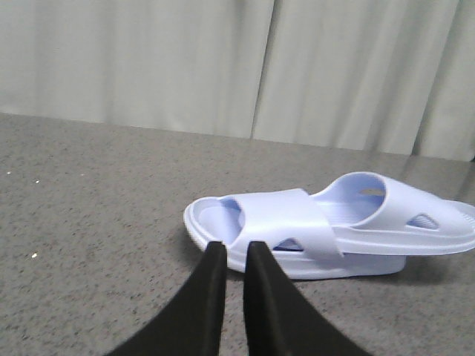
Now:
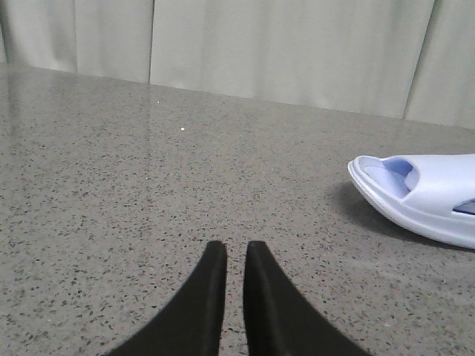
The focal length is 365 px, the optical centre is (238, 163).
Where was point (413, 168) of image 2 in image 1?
[241, 210]
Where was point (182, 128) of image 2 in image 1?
[9, 172]
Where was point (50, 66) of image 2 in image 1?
out of view
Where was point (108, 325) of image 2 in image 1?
out of view
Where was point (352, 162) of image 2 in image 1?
[188, 209]
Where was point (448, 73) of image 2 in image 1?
[284, 97]
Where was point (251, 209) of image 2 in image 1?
[83, 273]
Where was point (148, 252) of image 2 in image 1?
out of view
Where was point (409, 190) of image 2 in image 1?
[239, 231]
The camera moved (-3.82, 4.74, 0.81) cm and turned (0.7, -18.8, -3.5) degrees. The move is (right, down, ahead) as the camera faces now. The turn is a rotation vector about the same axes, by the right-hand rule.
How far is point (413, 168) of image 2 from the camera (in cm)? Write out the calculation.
Same point in image 1: (241, 210)
Lens distortion: small
Without the rotation = (241, 210) rotated by (-0.7, 18.8, 3.5) degrees = (362, 221)
Shift in y = 221 - 168 = 53 px
Pixels from centre = 221 - 163 = 58 px
Depth = (focal length · move down - pixels from centre · move ahead) / shift = (365 · 4.74 - 58 · 0.81) / 53 = (1730.1 - 46.98) / 53 = 1683.12 / 53 = 31.8 cm
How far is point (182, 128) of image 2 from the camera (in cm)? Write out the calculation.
Same point in image 1: (9, 172)
Lens distortion: small
Without the rotation = (9, 172) rotated by (-0.7, 18.8, 3.5) degrees = (151, 166)
Shift in y = 166 - 128 = 38 px
Pixels from centre = 166 - 163 = 3 px
Depth = (focal length · move down - pixels from centre · move ahead) / shift = (365 · 4.74 - 3 · 0.81) / 38 = (1730.1 - 2.43) / 38 = 1727.67 / 38 = 45.5 cm
